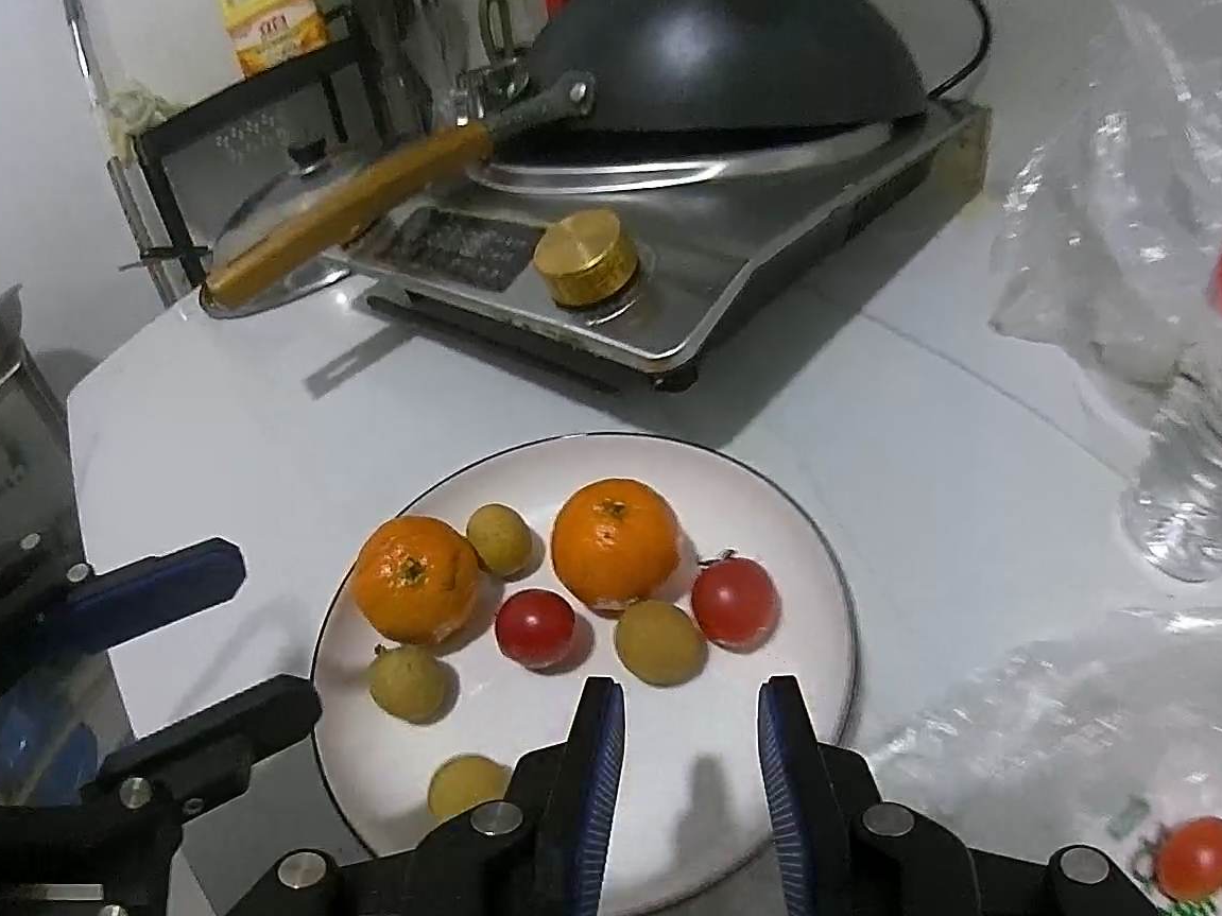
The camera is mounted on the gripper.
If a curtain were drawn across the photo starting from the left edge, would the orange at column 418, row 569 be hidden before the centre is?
Yes.
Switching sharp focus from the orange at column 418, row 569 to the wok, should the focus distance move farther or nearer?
Farther.
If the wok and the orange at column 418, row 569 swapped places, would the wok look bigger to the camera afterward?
Yes.
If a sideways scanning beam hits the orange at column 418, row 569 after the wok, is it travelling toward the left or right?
Left.
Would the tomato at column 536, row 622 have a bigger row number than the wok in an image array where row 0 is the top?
Yes.
